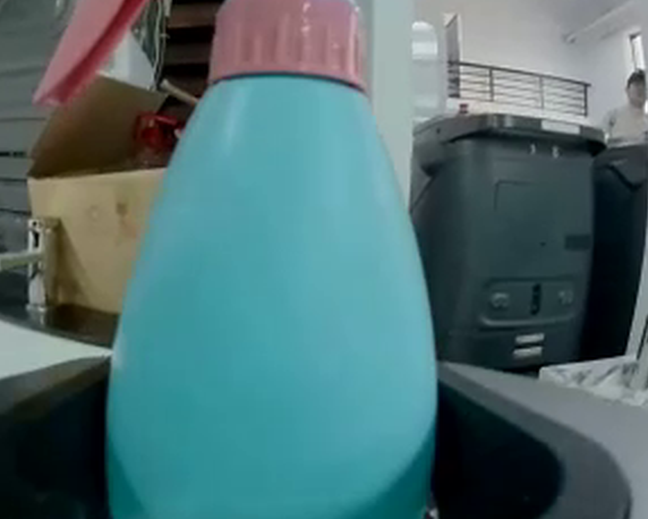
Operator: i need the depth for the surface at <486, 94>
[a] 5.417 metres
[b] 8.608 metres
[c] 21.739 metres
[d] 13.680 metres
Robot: [a]
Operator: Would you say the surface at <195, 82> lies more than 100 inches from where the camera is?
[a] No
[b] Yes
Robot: [a]
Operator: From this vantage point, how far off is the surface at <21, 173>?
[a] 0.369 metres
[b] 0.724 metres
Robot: [b]
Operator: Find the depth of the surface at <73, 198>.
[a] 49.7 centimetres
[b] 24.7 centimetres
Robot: [a]
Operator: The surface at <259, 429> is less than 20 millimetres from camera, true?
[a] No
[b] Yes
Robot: [a]
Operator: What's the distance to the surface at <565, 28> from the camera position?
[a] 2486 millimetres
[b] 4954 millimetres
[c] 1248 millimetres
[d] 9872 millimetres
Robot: [b]
